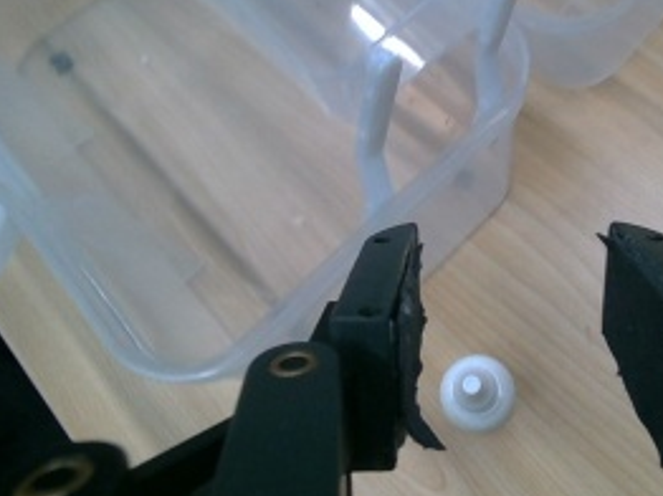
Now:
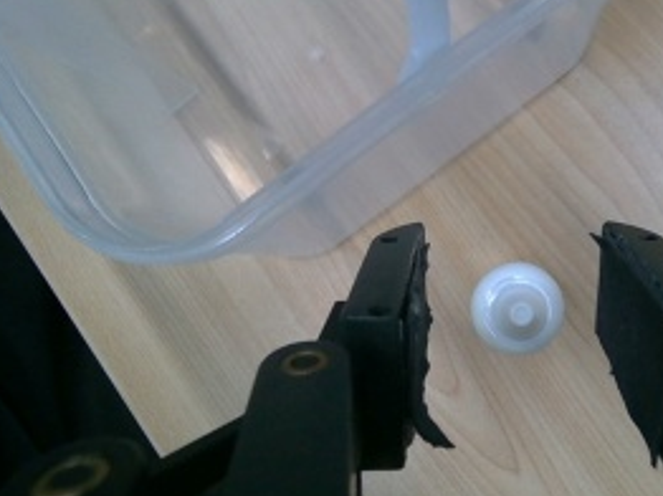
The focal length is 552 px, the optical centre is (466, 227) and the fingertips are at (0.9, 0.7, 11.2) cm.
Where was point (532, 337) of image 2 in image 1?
[491, 410]
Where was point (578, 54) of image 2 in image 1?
[502, 192]
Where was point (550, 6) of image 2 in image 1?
[468, 154]
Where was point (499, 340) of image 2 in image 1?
[466, 418]
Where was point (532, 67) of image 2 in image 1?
[468, 206]
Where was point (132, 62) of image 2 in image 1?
[150, 246]
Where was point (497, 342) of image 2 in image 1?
[464, 420]
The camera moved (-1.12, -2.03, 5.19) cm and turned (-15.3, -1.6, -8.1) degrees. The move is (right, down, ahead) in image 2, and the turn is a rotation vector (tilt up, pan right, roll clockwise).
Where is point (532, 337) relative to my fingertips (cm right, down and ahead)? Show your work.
Same point in image 1: (491, 410)
Lens distortion: small
Corrected for the turn = (491, 410) rotated by (15.3, 1.6, 8.1) degrees = (490, 260)
Disparity in y = 260 - 337 = -77 px
Pixels from centre = 260 - 227 = 33 px
Depth = (focal length × move down - pixels from centre × move ahead) / disparity = (552 × (-2.03) - 33 × 5.19) / (-77) = (-1120.56 - 171.27) / (-77) = -1291.83 / (-77) = 16.8 cm
Right of the camera = (x - centre x) × depth / focal length = (532 - 466) × 16.8 / 552 = 2.0 cm
Down from the camera = (y - centre y) × depth / focal length = (337 - 227) × 16.8 / 552 = 3.3 cm
From the fingertips = (right, down, depth) - fingertips = (2.0, 3.3, 16.8) - (0.9, 0.7, 11.2) = (1.1, 2.6, 5.6) cm
Would closing now pinch that exact spot? no
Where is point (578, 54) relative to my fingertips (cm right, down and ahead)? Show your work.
Same point in image 1: (502, 192)
Lens distortion: small
Corrected for the turn = (502, 192) rotated by (15.3, 1.6, 8.1) degrees = (536, 45)
Disparity in x = 536 - 578 = -42 px
Pixels from centre = 536 - 466 = 70 px
Depth = (focal length × move right - pixels from centre × move ahead) / disparity = (552 × (-1.12) - 70 × 5.19) / (-42) = (-618.24 - 363.3) / (-42) = -981.54 / (-42) = 23.4 cm
Right of the camera = (x - centre x) × depth / focal length = (578 - 466) × 23.4 / 552 = 4.7 cm
Down from the camera = (y - centre y) × depth / focal length = (54 - 227) × 23.4 / 552 = -7.3 cm
From the fingertips = (right, down, depth) - fingertips = (4.7, -7.3, 23.4) - (0.9, 0.7, 11.2) = (3.8, -8.0, 12.2) cm
Would closing now pinch that exact spot? no
